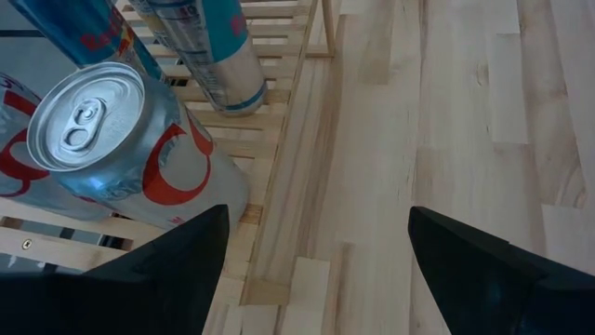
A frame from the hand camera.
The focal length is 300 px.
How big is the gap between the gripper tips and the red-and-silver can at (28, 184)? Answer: The red-and-silver can at (28, 184) is 7.3 in away.
